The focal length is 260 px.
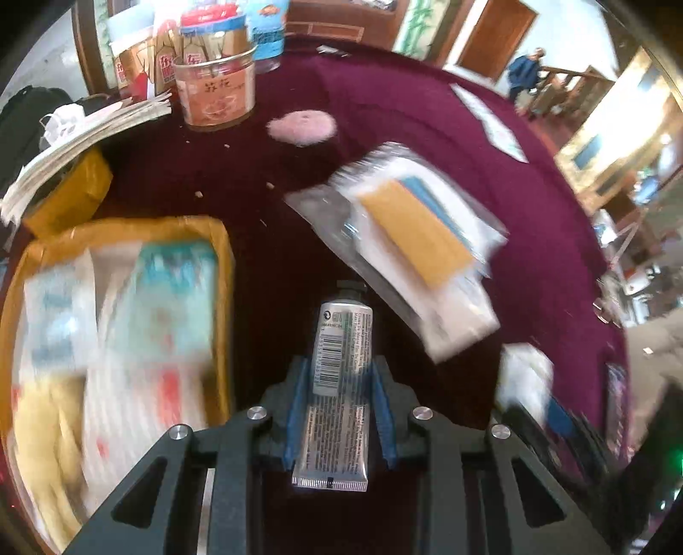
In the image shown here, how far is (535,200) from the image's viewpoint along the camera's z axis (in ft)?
0.801

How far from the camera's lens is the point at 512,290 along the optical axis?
7.30 inches

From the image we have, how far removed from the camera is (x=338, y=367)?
0.364 feet

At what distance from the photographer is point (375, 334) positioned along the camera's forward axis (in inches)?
6.02

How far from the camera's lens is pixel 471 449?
0.209 ft

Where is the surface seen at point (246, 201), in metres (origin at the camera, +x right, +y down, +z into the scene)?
(-0.065, -0.066, 0.171)

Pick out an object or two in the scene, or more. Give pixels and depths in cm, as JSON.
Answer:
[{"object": "small silver tube", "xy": [342, 376], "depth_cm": 10.9}, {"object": "yellow box", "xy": [224, 273], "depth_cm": 11.6}, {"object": "maroon velvet tablecloth", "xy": [427, 111], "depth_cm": 26.4}]

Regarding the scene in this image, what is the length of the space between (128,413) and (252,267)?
0.365 ft

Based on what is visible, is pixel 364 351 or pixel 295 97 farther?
pixel 295 97

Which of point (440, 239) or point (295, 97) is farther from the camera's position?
point (295, 97)

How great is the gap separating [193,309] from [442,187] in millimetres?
178

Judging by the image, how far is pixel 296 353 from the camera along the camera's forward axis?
0.142 meters

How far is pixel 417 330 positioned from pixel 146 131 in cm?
32.4

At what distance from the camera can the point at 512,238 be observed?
207 mm

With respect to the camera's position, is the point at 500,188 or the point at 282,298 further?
the point at 500,188

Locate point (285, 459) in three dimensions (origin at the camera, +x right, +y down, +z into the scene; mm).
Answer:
(-16, 49, 66)

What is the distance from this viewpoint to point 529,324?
177 mm

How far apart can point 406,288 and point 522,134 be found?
1.450ft
